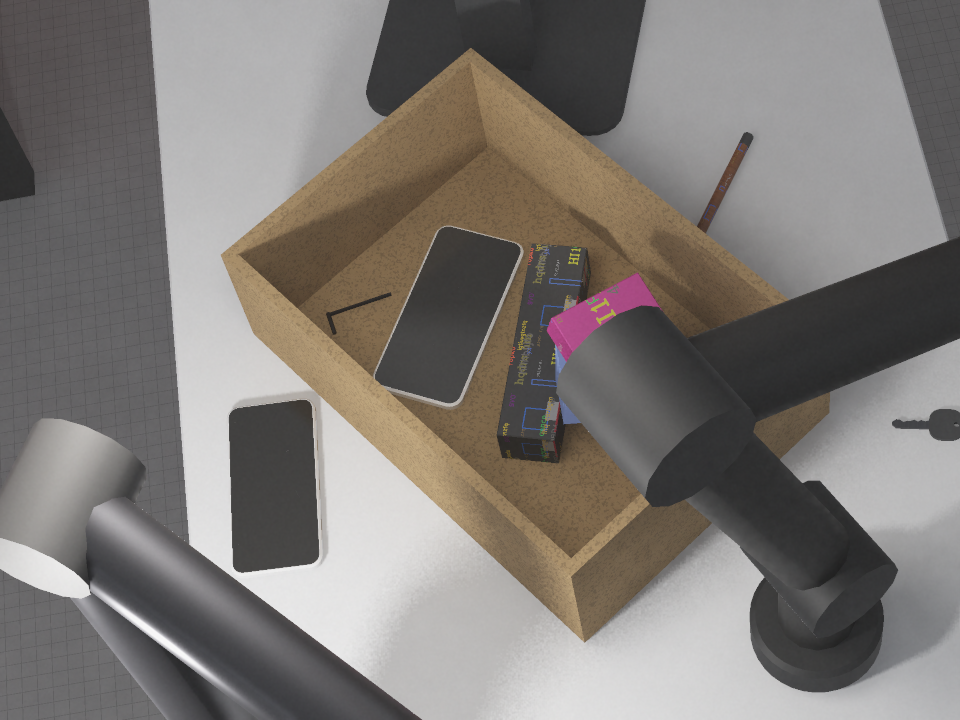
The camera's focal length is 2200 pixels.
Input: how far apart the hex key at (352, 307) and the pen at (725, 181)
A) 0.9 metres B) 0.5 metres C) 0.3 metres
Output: C) 0.3 metres
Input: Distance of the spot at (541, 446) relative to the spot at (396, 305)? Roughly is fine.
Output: 0.2 metres
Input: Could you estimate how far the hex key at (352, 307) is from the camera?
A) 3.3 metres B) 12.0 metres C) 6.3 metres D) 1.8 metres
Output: D) 1.8 metres
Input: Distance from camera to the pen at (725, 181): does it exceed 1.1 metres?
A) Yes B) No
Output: A) Yes
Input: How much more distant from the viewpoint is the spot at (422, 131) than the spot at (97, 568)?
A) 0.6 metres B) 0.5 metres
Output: A) 0.6 metres
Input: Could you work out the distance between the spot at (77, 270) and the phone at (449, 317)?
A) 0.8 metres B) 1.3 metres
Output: B) 1.3 metres
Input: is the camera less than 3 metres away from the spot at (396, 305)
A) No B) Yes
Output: B) Yes
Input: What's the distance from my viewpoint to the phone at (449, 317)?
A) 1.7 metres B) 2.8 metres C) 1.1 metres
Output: A) 1.7 metres
